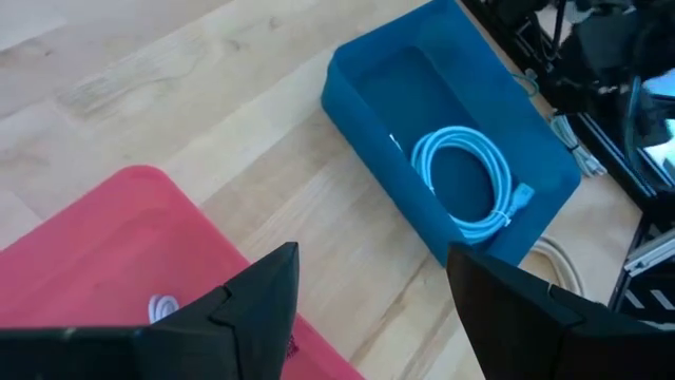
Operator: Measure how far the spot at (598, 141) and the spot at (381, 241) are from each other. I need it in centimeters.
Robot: 38.3 cm
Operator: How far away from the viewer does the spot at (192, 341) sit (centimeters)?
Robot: 4.6 cm
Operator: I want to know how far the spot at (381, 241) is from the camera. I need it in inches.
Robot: 13.4 in
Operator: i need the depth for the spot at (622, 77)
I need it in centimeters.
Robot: 31.0 cm
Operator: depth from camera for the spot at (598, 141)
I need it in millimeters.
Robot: 487 mm
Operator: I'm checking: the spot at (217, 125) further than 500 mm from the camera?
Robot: no
